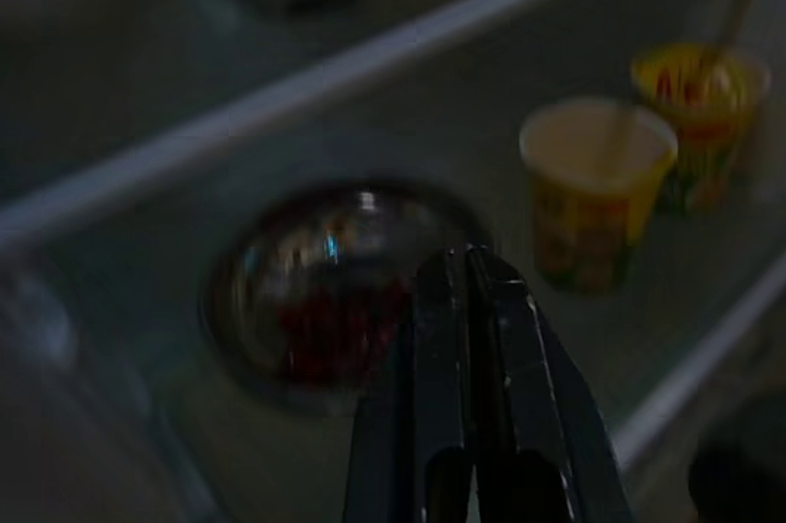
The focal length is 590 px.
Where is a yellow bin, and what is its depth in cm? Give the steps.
Position in the image: (597, 156)
Endpoints: (541, 274), (616, 102)
Apparent size = sqrt((616 - 541)^2 + (274 - 102)^2) = 188 px
Physical size: about 13.4 cm
Distance = focal length * physical size / apparent size = 590 * 13.4 / 188 = 42.1 cm
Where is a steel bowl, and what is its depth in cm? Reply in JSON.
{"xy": [339, 239], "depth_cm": 40.7}
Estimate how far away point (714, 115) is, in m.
0.386
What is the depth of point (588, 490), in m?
0.064
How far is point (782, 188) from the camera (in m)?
0.453
